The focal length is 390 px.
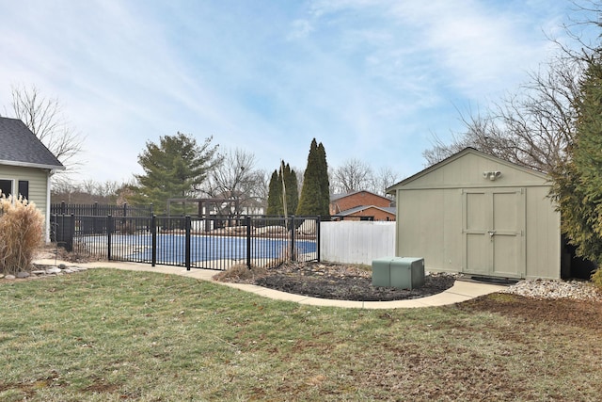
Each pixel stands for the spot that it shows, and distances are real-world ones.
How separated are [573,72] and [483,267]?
10.1 meters

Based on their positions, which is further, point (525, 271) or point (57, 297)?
point (525, 271)

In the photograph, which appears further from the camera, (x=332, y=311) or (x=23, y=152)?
(x=23, y=152)

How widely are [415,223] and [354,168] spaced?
4017 cm

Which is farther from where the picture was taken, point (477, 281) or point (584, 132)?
point (477, 281)

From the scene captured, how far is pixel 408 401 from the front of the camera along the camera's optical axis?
276 cm

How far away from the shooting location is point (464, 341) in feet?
13.3

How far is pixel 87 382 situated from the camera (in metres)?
3.09

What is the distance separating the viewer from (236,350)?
383 cm

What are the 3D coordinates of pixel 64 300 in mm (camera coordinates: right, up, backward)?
(-3558, -1500, -5848)

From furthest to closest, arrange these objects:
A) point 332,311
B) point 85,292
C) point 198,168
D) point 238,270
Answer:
1. point 198,168
2. point 238,270
3. point 85,292
4. point 332,311

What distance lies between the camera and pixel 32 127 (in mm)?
24578

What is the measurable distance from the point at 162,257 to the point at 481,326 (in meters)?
7.99

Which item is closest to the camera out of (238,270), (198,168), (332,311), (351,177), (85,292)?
(332,311)

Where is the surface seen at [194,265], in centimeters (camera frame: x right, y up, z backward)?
(-247, -148, -899)

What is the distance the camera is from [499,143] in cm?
1672

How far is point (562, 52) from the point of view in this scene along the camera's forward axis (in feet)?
41.3

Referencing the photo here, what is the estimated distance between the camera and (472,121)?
18062 mm

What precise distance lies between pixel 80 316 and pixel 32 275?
3.73 m

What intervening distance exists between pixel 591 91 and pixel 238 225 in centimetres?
891

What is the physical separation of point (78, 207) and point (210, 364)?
57.0 feet

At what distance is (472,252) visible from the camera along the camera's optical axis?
314 inches

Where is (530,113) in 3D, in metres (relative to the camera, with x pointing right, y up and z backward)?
(8.98, 3.42, -15.19)
